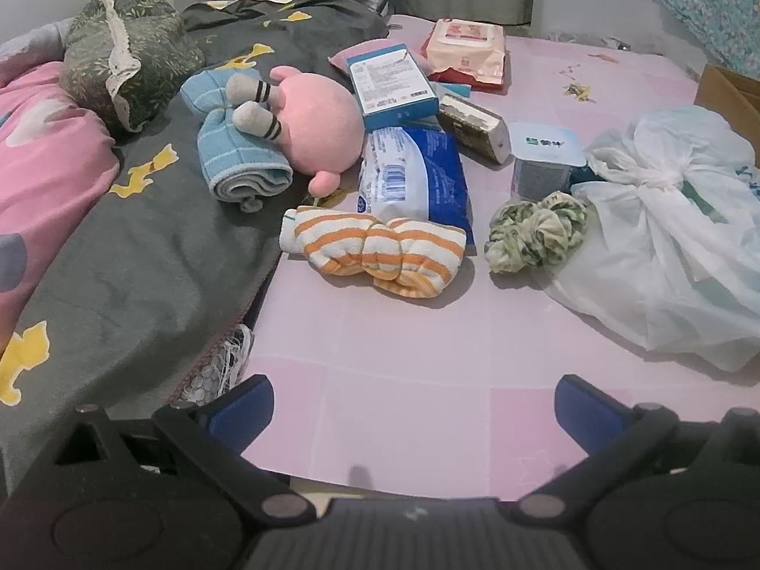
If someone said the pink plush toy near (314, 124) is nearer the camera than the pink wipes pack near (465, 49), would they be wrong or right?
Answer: Right.
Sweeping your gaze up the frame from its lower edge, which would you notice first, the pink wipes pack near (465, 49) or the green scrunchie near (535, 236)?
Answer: The green scrunchie.
